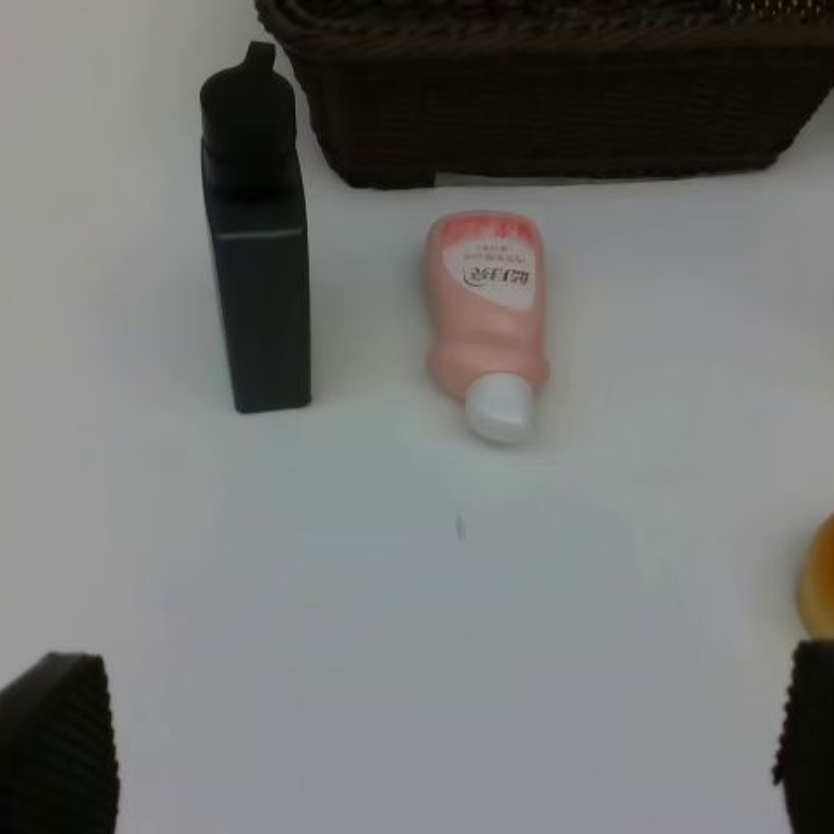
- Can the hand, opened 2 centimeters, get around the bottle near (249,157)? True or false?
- False.
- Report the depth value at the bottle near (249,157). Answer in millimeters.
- 360 millimeters.
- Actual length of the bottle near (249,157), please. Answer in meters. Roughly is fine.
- 0.14 meters.
